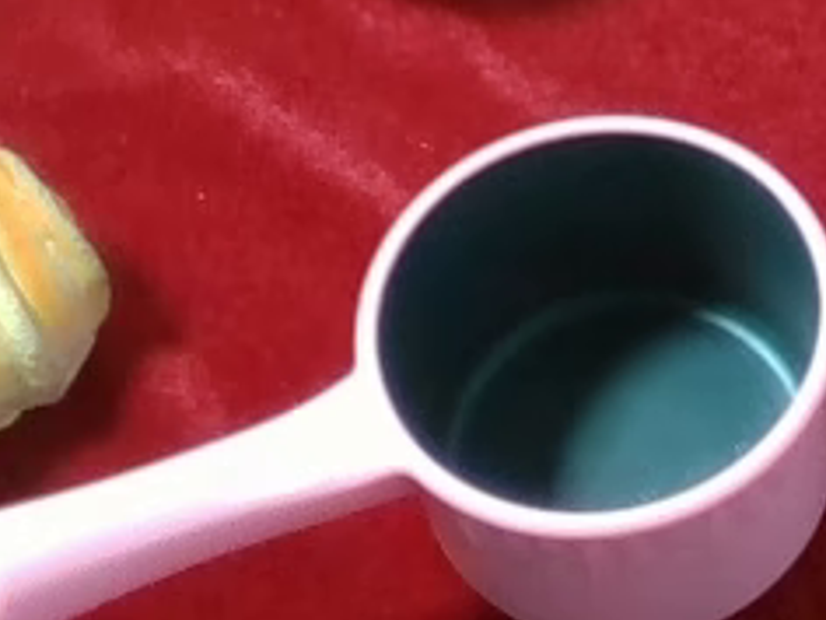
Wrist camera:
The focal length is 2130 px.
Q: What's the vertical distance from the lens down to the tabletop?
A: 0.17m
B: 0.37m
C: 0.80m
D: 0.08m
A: B: 0.37m
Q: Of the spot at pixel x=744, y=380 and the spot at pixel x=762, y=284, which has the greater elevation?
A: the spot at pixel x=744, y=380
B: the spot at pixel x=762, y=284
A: B: the spot at pixel x=762, y=284
